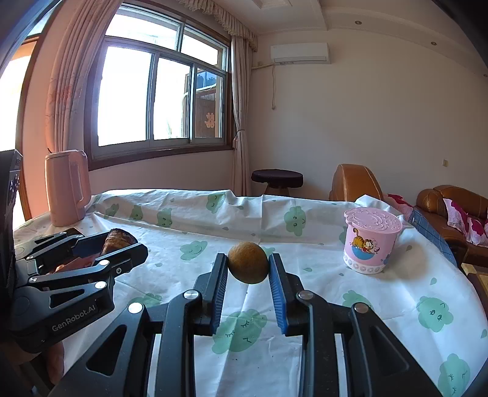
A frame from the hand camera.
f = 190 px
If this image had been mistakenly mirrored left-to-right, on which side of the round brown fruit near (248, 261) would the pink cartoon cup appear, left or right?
left
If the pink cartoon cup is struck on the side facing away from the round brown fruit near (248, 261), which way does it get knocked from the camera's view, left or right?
left
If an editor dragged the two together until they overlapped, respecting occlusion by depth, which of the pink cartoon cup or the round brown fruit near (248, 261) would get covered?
the pink cartoon cup
